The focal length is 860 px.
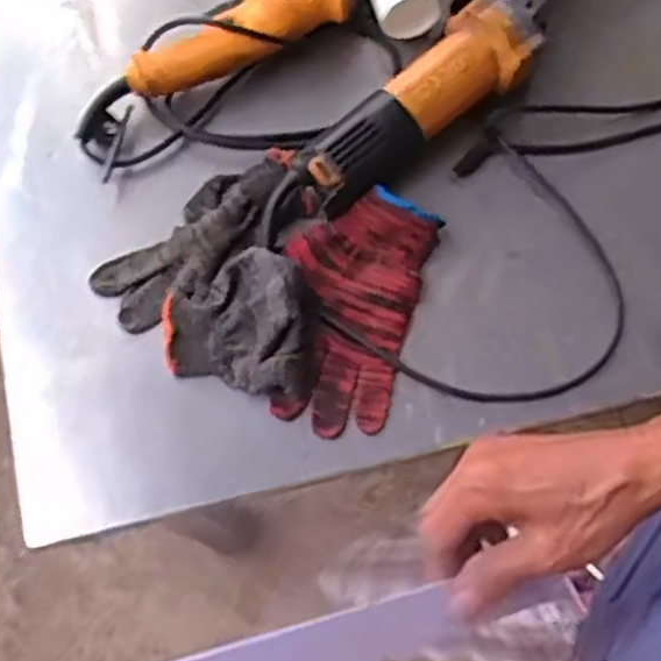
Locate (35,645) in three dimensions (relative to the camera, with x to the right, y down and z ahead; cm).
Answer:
(-45.1, 48.0, 131.7)

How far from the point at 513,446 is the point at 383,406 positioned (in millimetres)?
201

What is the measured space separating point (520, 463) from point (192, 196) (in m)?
0.380

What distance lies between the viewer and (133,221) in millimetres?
704

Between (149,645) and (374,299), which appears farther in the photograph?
(149,645)

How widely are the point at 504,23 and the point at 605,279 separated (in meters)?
0.213

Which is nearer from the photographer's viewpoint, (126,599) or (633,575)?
(633,575)

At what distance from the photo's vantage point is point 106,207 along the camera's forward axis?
0.710 m

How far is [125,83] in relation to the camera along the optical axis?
708mm

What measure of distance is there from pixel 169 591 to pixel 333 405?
0.833 meters

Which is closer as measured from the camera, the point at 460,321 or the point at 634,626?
the point at 634,626

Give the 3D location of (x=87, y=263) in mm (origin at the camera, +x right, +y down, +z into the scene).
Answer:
(-198, -55, 688)

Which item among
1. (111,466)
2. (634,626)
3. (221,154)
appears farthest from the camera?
(221,154)

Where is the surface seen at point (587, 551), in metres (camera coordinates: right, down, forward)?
(0.123, 0.106, 0.437)

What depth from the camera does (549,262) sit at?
69.1cm

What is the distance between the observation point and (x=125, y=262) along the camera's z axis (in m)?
0.684

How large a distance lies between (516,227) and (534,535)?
31.5 centimetres

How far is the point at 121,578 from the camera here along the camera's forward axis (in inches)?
53.92

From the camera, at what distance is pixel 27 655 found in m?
1.304

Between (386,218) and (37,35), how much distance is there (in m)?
0.364

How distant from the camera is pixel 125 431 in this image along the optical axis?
25.89 inches

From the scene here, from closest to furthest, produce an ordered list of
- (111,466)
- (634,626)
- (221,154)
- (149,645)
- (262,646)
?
(262,646) < (634,626) < (111,466) < (221,154) < (149,645)

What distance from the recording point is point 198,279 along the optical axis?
2.213ft
